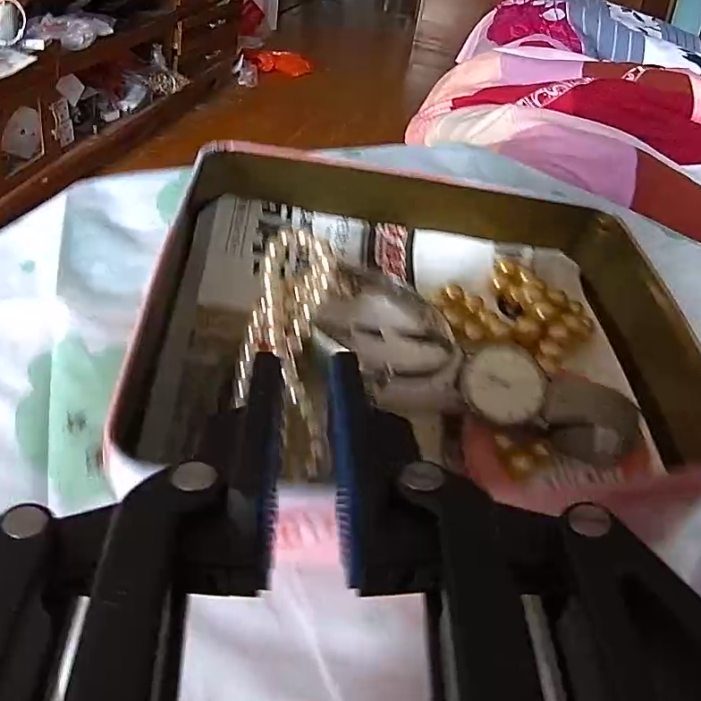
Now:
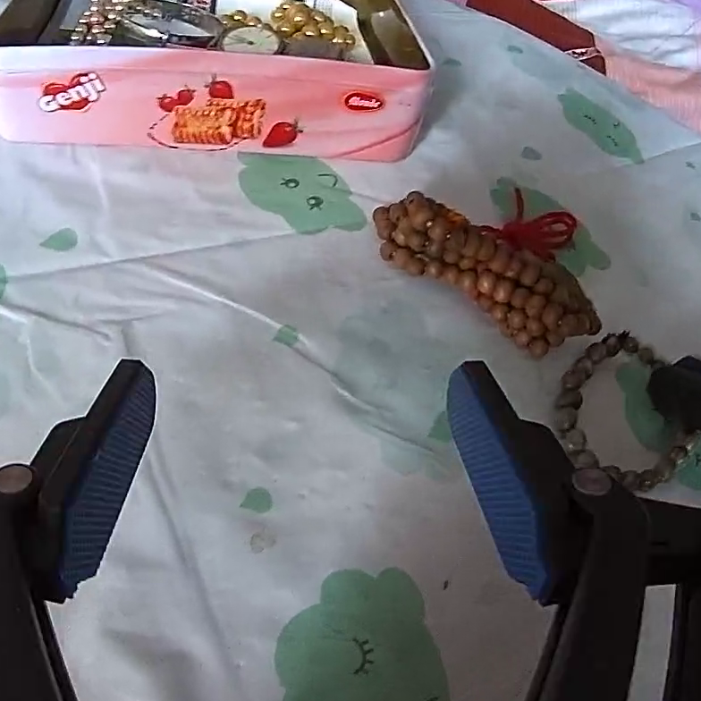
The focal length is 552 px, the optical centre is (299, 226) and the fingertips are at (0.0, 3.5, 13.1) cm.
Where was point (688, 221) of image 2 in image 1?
out of view
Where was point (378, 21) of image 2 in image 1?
[612, 289]
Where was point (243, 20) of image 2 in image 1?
[468, 310]
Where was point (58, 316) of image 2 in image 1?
out of view
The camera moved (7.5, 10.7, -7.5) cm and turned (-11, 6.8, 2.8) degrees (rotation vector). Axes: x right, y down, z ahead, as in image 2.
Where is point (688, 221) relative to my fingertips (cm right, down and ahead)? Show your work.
Match in image 1: out of view, so can't triangulate
Depth by eye: about 24.8 cm
Right of the camera: about 21.4 cm
Down from the camera: about -0.3 cm
From the fingertips = (right, down, depth) - fingertips = (21.4, -0.3, 24.8) - (0.0, 3.5, 13.1) = (21.4, -3.8, 11.7) cm
Between the fingers? no
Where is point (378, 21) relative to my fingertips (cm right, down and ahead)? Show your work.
Match in image 1: (612, 289)
Lens distortion: too large to triangulate
Depth by eye: about 31.3 cm
Right of the camera: about 4.8 cm
Down from the camera: about -12.4 cm
From the fingertips = (right, down, depth) - fingertips = (4.8, -12.4, 31.3) - (0.0, 3.5, 13.1) = (4.8, -15.9, 18.2) cm
Between the fingers? no
